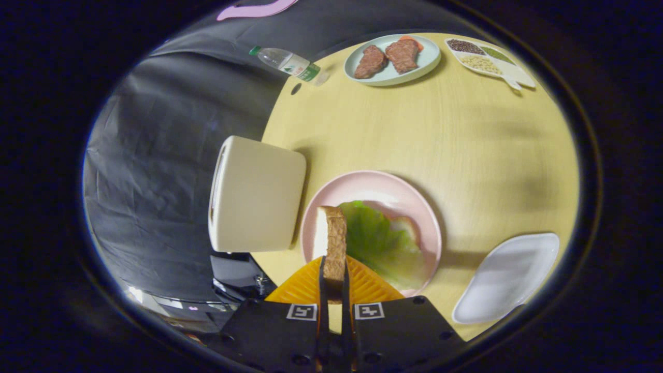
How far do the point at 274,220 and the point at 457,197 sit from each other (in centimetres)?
28.9

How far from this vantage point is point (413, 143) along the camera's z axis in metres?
0.196

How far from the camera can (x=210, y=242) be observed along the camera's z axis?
2.362ft

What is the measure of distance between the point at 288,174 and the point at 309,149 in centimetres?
8.7

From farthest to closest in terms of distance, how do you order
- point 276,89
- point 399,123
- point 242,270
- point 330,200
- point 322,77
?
point 242,270, point 276,89, point 322,77, point 330,200, point 399,123

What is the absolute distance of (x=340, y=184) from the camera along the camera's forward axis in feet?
0.789

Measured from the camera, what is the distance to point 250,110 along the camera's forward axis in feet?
2.065

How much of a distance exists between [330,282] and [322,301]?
30mm

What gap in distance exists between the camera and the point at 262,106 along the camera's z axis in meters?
0.652

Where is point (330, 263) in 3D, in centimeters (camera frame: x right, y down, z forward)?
(-0.4, 5.8, 11.2)

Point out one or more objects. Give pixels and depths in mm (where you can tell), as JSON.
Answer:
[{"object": "table", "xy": [440, 135], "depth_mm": 172}, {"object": "pink plate", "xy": [362, 182], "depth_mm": 221}, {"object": "leafy greens", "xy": [380, 240], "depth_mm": 176}, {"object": "grain dish", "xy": [484, 62]}, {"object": "bottle", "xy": [287, 62]}, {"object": "meat plate", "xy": [392, 57]}]

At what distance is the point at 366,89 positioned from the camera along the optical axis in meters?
0.258

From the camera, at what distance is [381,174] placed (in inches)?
7.48

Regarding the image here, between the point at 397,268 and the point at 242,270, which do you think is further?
the point at 242,270

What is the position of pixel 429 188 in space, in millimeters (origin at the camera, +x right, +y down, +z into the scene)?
(111, -6, 178)

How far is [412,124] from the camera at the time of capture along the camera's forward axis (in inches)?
7.81

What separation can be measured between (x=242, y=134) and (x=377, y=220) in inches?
29.99

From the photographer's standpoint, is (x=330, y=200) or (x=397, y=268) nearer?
(x=397, y=268)
